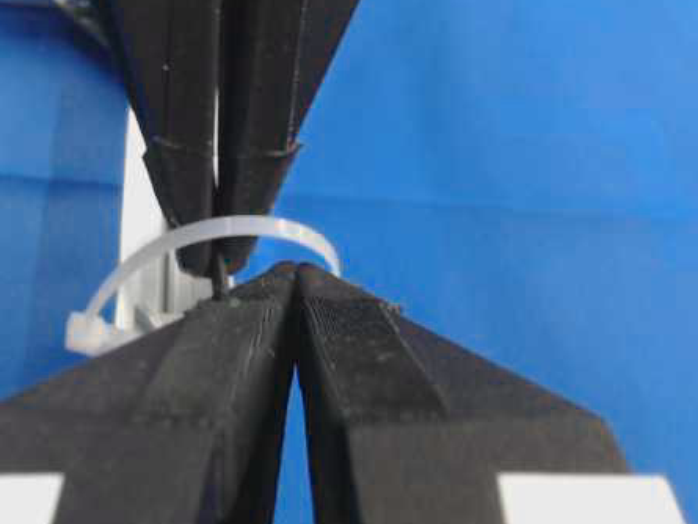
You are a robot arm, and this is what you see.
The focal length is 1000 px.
Say how much deeper the spot at x=311, y=138 sits than the spot at x=588, y=435. (in cm) No need to be exact. Just the number.
26
is the spot at x=621, y=154 behind the spot at x=33, y=250 depth-wise
Yes or no?
Yes.
The spot at x=526, y=483 is how far from the camera? (in cm) No need to be exact. Just the number.
7
distance the spot at x=621, y=154 and the spot at x=432, y=347
(in cm) No need to be exact. Just the number.
28
Find the depth of the spot at x=432, y=347. (in cm) No need to be exact. Just the number.
10
Could you check if the spot at x=21, y=162 is closer to the camera than 20 centimeters? Yes or no?
No.
